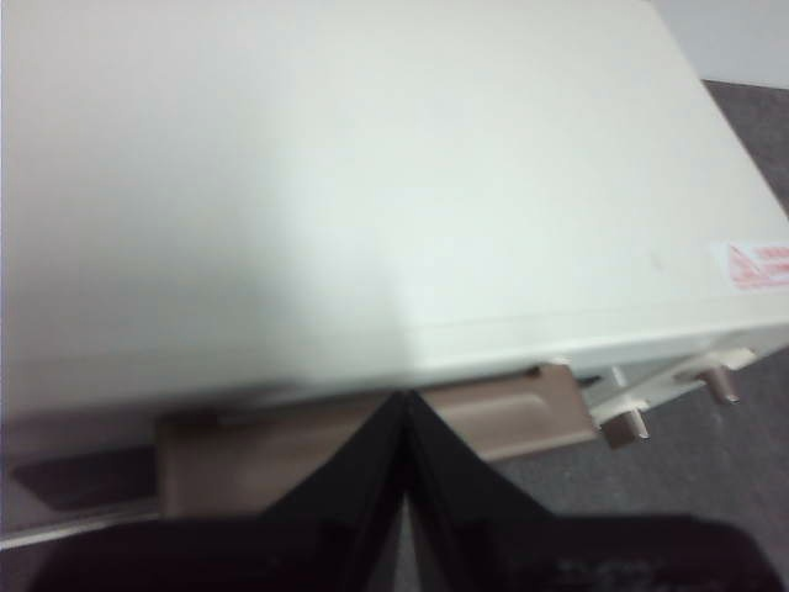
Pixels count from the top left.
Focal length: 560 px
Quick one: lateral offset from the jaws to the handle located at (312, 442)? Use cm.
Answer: left 2.5 centimetres
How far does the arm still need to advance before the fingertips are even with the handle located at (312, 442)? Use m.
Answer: 0.018 metres
